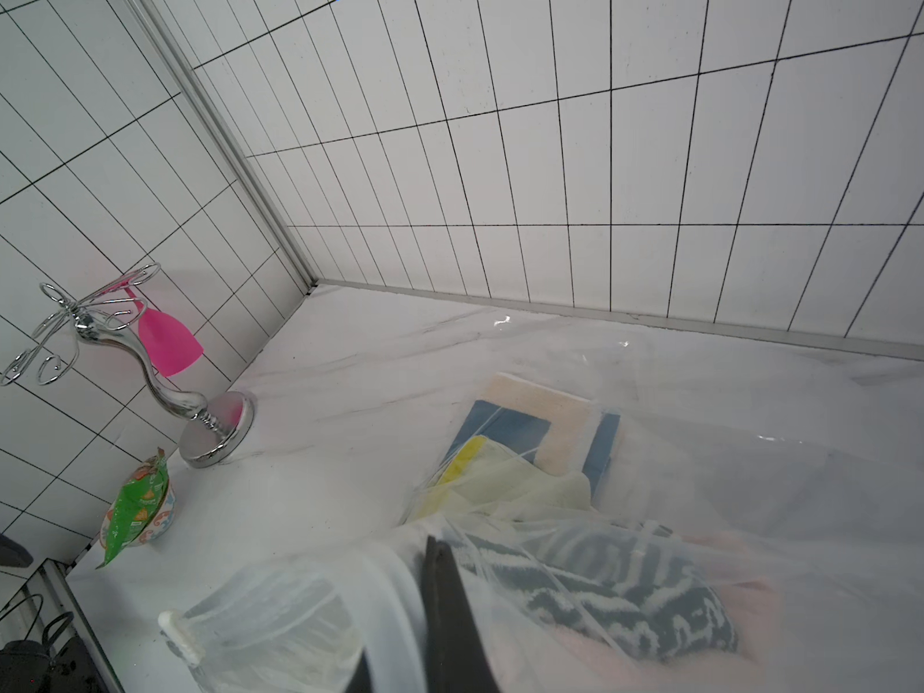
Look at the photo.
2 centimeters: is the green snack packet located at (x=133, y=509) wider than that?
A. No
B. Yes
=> B
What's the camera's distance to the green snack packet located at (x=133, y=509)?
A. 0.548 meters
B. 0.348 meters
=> A
